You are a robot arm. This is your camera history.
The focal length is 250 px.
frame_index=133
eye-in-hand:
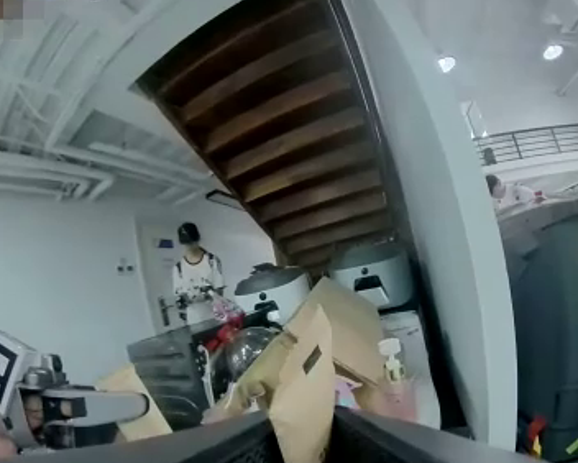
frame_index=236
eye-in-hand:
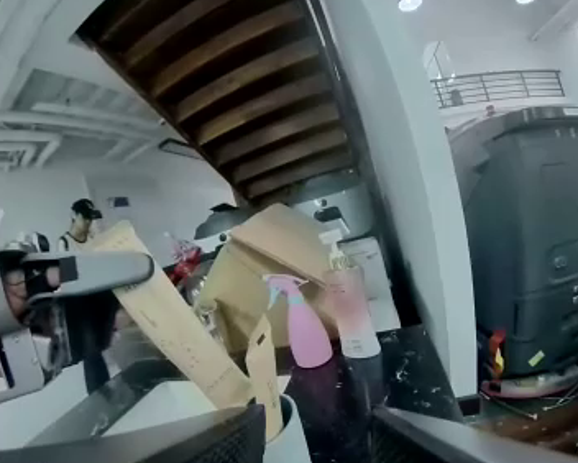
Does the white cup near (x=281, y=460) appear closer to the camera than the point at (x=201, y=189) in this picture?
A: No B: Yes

B

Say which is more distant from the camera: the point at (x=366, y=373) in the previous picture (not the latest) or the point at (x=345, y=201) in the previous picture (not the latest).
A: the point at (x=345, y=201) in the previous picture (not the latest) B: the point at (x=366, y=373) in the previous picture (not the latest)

A

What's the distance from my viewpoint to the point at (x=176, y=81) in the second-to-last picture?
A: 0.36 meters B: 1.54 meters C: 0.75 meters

B

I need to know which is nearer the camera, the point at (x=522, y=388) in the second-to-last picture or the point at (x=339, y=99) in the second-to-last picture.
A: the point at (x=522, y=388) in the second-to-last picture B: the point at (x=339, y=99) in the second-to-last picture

A

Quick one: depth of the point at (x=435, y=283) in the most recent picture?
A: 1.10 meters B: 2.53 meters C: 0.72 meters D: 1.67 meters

C

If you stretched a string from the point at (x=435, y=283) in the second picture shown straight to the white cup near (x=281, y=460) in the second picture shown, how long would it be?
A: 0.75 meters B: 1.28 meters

A

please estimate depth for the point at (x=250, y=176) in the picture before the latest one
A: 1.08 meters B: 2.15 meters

B

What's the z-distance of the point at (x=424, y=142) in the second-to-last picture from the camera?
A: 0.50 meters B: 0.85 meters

B

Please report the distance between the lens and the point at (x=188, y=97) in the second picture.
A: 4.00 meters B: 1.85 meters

B

